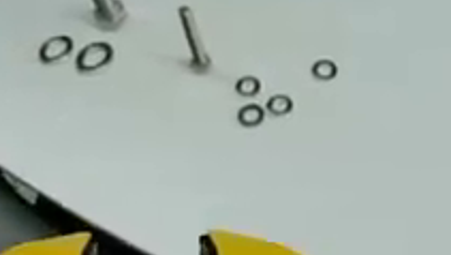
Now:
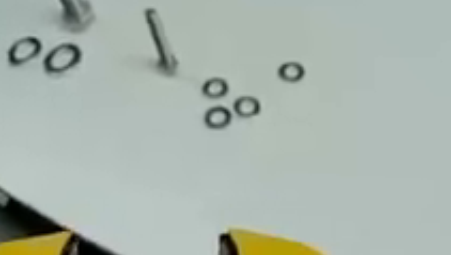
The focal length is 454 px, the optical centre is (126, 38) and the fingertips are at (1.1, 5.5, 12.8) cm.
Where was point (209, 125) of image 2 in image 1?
[242, 123]
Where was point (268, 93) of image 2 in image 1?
[300, 91]
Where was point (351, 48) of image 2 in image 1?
[381, 44]
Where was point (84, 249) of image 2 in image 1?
[110, 249]
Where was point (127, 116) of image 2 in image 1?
[159, 114]
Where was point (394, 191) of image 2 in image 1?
[423, 189]
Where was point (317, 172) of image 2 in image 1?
[347, 170]
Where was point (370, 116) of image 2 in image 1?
[400, 114]
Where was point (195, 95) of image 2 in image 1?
[228, 93]
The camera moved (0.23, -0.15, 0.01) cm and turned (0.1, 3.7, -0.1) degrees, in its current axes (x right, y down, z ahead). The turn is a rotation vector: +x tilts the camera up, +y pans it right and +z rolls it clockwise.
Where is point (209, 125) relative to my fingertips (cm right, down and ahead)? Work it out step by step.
Same point in image 1: (242, 123)
Lens distortion: small
Without the rotation = (242, 123) rotated by (-0.1, -3.7, 0.1) degrees = (211, 123)
Shift in x = 211 − 209 = 2 px, too small to triangulate
Depth by eye ≈ 31.6 cm
Right of the camera ≈ 5.9 cm
Down from the camera ≈ 6.2 cm
Offset = (right, down, depth) − fingertips = (5.9, 6.2, 31.6) − (1.1, 5.5, 12.8) = (4.8, 0.7, 18.8) cm
Is that point where the fingertips would close? no
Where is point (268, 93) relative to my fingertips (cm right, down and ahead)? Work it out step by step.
Same point in image 1: (300, 91)
Lens distortion: too large to triangulate
Depth by eye ≈ 32.1 cm
Right of the camera ≈ 10.4 cm
Down from the camera ≈ 4.0 cm
Offset = (right, down, depth) − fingertips = (10.4, 4.0, 32.1) − (1.1, 5.5, 12.8) = (9.3, -1.5, 19.3) cm
Is that point where the fingertips would close? no
